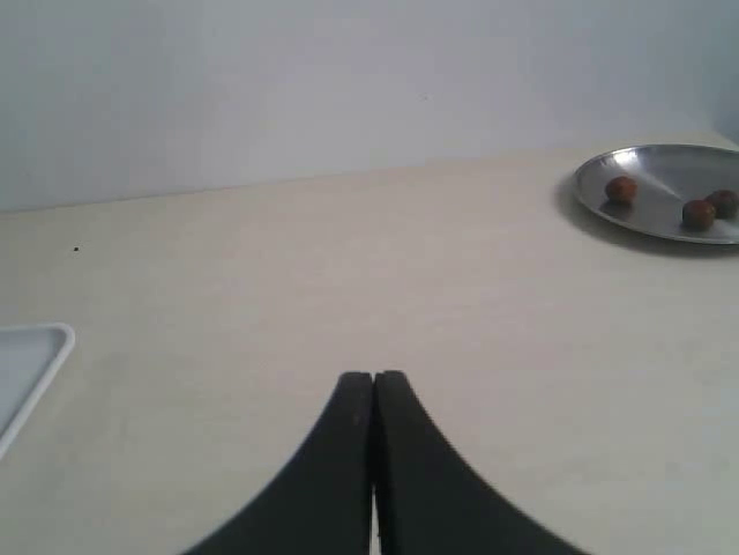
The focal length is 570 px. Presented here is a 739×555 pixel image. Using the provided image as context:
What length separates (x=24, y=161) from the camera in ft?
2.142

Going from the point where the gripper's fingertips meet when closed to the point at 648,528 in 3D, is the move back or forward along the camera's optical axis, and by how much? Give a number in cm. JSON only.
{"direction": "forward", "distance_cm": 16.3}

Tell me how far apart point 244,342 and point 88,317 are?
0.141 m

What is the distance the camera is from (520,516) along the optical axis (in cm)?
6.8

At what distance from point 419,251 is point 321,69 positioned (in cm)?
24.3

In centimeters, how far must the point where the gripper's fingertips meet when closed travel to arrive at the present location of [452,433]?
23.9

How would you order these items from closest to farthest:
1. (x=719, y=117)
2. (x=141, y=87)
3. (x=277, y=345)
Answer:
(x=277, y=345), (x=141, y=87), (x=719, y=117)

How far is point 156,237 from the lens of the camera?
1.895 feet

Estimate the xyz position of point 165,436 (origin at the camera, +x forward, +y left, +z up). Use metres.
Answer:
(0.359, 0.126, -0.113)

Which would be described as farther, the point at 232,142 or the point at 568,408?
the point at 232,142

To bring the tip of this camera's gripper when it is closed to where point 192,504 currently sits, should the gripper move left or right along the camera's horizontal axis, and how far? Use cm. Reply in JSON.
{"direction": "left", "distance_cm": 9.8}

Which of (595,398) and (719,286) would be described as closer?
(595,398)

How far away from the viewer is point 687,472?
307 millimetres

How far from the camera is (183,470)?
33.7 centimetres

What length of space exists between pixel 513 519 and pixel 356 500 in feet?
0.063

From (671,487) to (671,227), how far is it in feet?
0.922

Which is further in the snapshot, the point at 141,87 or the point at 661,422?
the point at 141,87

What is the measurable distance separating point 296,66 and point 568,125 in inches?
12.77

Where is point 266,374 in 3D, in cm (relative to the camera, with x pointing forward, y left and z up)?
(39.9, 7.1, -8.3)

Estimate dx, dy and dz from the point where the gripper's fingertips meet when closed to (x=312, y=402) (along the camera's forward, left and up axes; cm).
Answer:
(25.3, 3.8, -6.3)

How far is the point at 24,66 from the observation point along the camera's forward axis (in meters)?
0.595

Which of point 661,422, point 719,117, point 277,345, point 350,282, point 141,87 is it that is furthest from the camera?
point 719,117

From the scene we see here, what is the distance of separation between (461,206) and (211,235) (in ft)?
0.840

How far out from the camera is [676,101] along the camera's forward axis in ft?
2.197

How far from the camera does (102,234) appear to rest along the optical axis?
1.935 feet

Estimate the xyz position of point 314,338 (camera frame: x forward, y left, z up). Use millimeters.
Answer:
(427, 40, -62)

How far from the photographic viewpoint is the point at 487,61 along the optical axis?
2.060 ft
